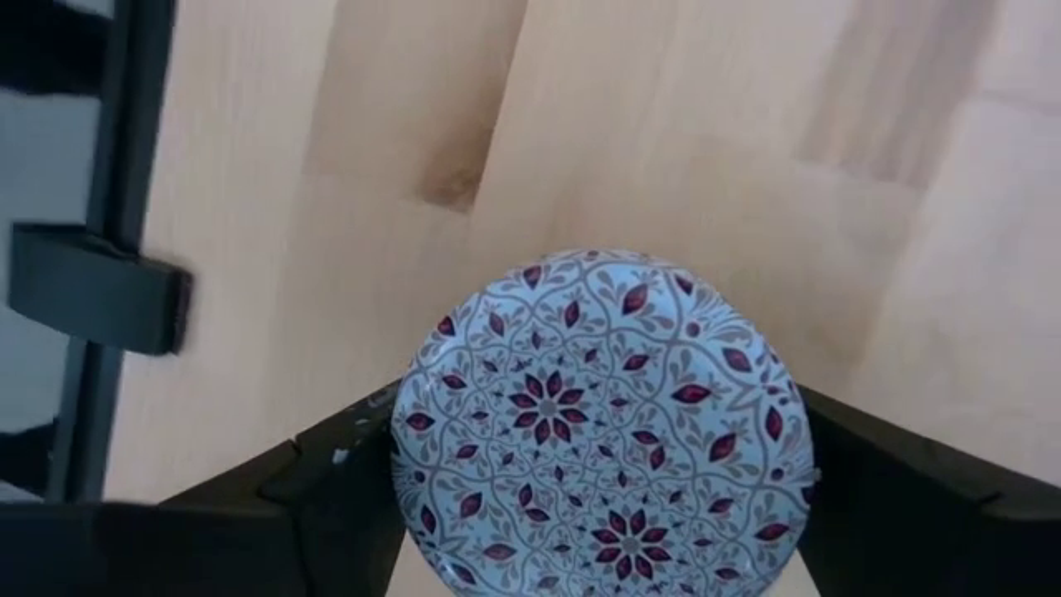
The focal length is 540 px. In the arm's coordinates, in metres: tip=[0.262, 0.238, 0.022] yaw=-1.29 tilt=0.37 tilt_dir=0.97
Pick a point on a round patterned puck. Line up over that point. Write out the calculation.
Round patterned puck: at (605, 422)
Where the gripper would land: (584, 392)
Error right in the picture ≈ 0.007 m
Error up in the picture ≈ 0.004 m
Picture right, in the arm's axes = (cos(yaw), sin(yaw)) = (cos(-1.29), sin(-1.29)) = (0.277, -0.961)
Picture up, in the arm's axes = (-sin(yaw), cos(yaw)) = (0.961, 0.277)
Move = error right * picture right + error up * picture up = 0.007 * (0.277, -0.961) + 0.004 * (0.961, 0.277) = (0.006, -0.006) m
Goal = tip + move = (0.262, 0.238) + (0.006, -0.006) = (0.268, 0.232) m
Distance to move = sqrt(0.006^2 + (-0.006)^2) = 0.008 m
Lined up already (within 0.02 m)? 0.008 < 0.02, so yes
